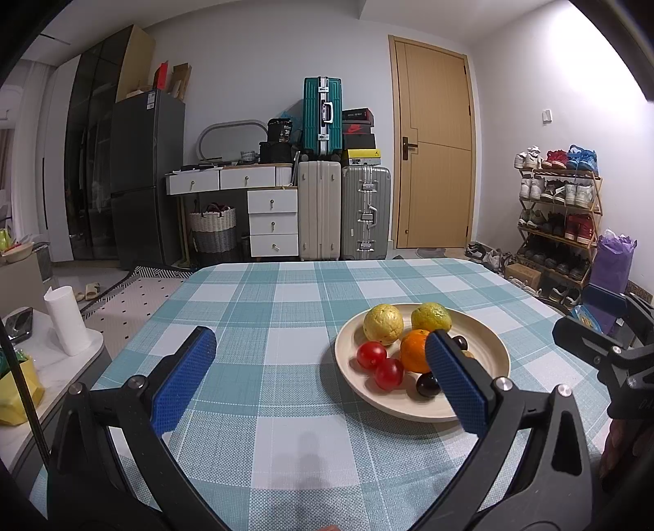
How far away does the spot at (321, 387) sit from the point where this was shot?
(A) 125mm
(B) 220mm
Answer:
(B)
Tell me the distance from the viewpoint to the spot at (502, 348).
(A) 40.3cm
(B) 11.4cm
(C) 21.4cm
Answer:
(C)
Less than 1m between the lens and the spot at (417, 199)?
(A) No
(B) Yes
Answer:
(A)
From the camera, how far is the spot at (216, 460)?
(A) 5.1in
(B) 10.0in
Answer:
(A)
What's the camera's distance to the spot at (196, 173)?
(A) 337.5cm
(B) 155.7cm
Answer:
(B)
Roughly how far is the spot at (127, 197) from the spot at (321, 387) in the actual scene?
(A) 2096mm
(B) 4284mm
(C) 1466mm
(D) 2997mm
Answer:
(A)
